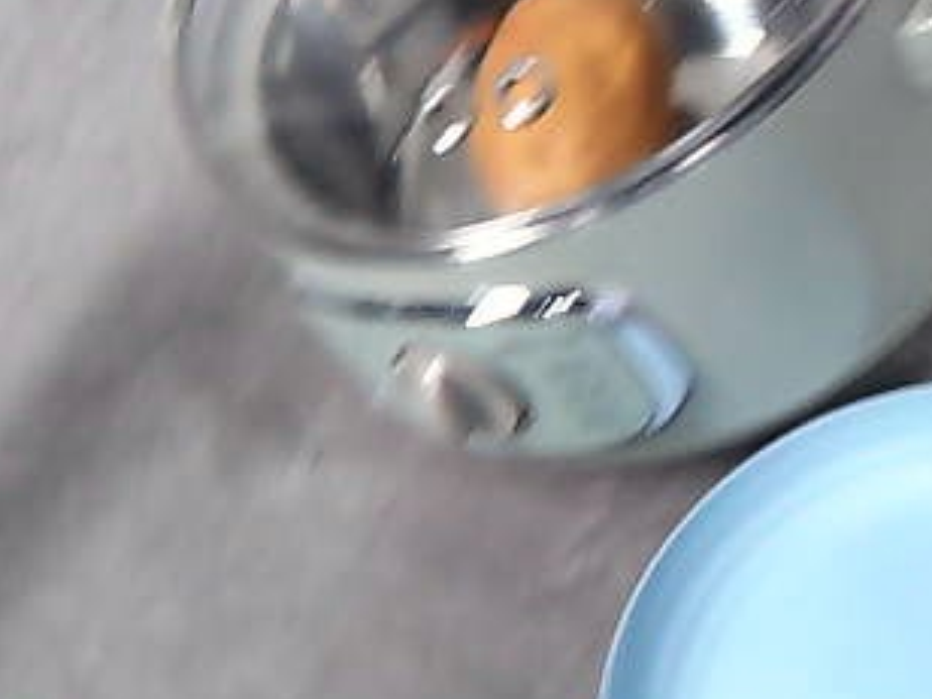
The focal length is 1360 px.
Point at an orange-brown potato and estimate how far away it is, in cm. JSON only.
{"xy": [582, 25], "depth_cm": 41.1}
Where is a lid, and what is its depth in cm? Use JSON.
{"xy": [461, 31], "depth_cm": 49.4}
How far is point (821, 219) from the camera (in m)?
0.36
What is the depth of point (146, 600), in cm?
52.9
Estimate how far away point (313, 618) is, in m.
0.49
